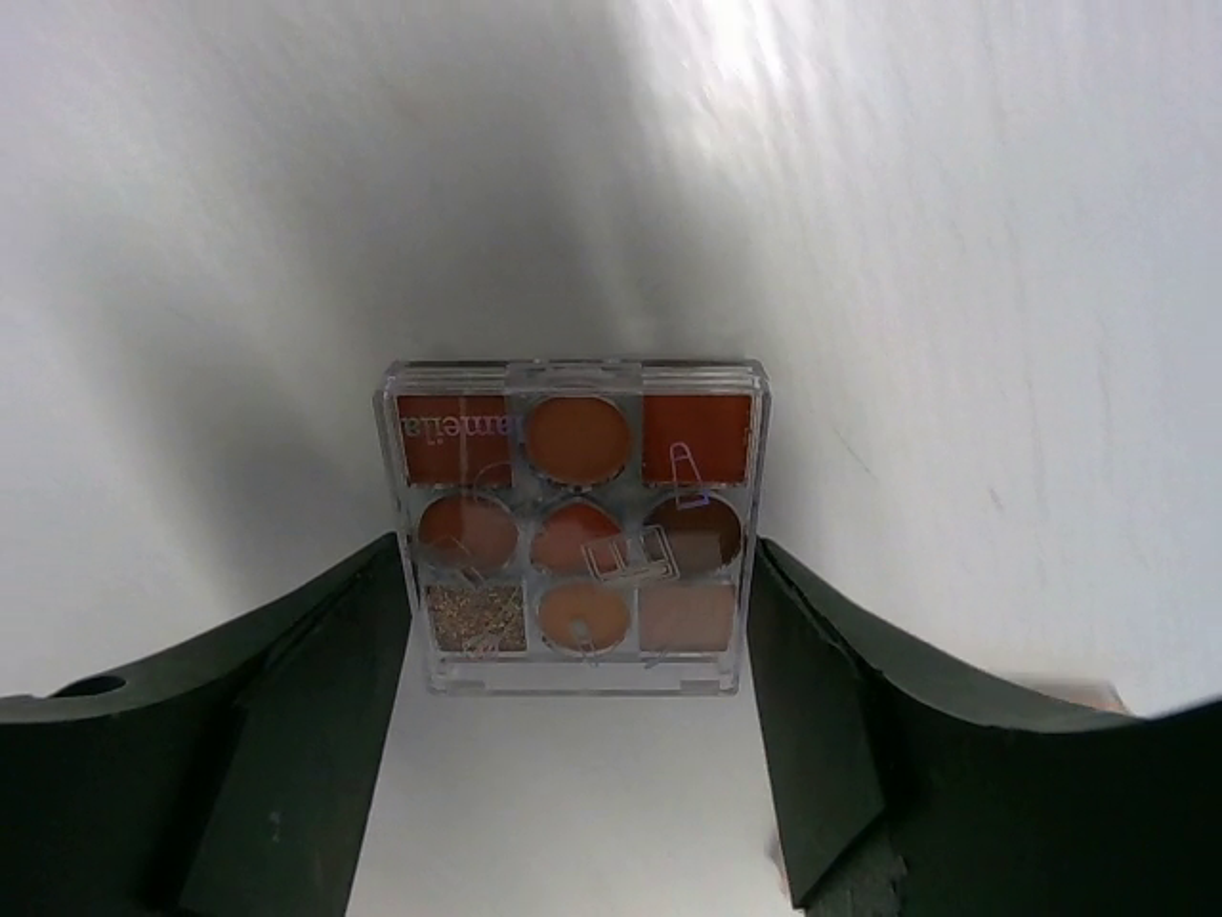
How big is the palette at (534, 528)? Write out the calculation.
Actual size ≈ 6.4 cm
Opposite edges: (400, 528), (755, 528)
Size in pixels = 755 - 400 = 355 px
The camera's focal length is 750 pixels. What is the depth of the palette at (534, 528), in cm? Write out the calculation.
Depth = focal length * actual size / size in pixels = 750 * 6.4 / 355 = 13.5 cm
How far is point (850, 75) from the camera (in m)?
0.115
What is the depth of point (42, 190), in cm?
11.8
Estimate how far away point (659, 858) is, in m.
0.204
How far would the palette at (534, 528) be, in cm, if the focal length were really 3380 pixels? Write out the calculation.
Depth = focal length * actual size / size in pixels = 3380 * 6.4 / 355 = 60.9 cm
